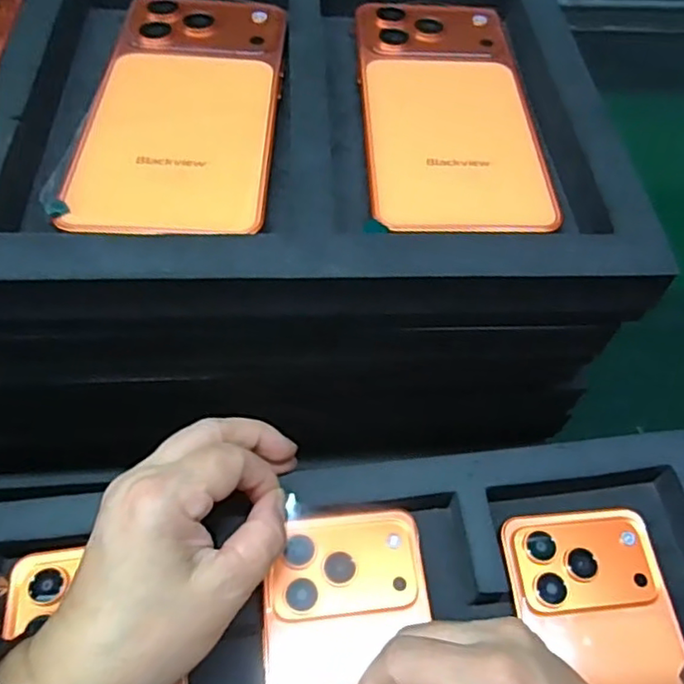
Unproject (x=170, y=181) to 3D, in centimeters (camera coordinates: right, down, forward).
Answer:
(-6.5, -6.0, 24.4)

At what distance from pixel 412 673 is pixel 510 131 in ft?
0.739

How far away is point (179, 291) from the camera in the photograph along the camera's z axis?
20.9cm

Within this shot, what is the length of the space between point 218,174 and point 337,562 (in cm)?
17.8

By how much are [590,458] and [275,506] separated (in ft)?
0.537

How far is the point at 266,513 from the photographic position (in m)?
0.249

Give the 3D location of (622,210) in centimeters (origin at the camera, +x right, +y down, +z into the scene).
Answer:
(10.6, -4.9, 22.5)

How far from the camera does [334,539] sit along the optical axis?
284 mm

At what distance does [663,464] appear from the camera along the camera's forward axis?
0.299 meters

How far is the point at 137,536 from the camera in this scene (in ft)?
0.705

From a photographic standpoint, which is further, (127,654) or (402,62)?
(402,62)

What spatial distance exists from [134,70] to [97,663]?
24.4cm

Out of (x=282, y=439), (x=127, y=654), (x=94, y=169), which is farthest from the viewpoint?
(x=282, y=439)

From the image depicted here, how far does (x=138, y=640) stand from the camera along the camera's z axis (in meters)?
0.207

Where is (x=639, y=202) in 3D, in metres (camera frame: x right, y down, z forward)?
(0.113, -0.052, 0.226)

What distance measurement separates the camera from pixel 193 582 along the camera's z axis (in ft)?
0.715

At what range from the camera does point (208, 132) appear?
26.5cm

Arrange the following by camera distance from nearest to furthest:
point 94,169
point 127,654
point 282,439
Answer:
point 127,654 < point 94,169 < point 282,439

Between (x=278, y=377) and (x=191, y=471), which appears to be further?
(x=278, y=377)

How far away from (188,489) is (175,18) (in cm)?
22.4

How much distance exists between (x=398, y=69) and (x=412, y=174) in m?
0.073

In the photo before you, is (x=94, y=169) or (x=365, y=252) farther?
(x=94, y=169)

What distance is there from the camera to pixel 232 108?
0.274 m
